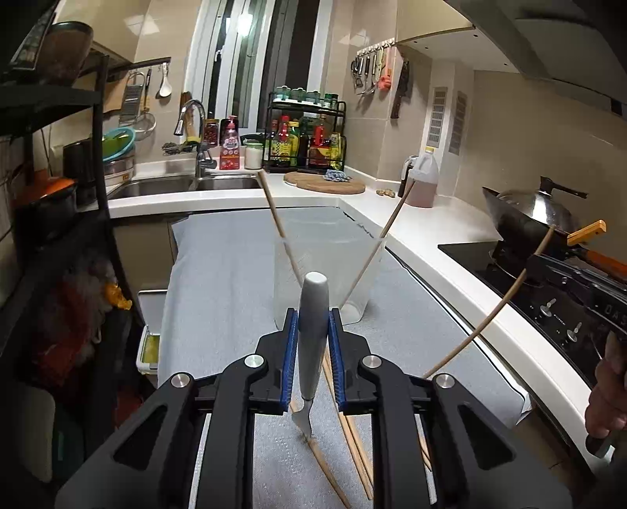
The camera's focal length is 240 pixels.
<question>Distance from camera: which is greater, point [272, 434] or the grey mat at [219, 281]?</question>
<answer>the grey mat at [219, 281]</answer>
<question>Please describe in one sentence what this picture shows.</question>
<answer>The picture shows a kitchen with a sink, a stove and shelving, where a black two-fingered gripper holds a utensil above a covered table bearing a translucent container and several thin wooden sticks.</answer>
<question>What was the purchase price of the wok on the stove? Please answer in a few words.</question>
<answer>The photo cannot tell.</answer>
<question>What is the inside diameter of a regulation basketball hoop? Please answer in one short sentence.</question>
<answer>A regulation basketball hoop is about 46 centimetres (18 inches) in diameter.</answer>
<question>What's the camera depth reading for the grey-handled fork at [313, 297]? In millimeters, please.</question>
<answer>109 mm</answer>
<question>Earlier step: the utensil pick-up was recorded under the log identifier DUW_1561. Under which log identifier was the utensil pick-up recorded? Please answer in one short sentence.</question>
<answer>The pick-up was recorded under DUW_1561.</answer>
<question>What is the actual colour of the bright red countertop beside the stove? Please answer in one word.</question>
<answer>White.</answer>
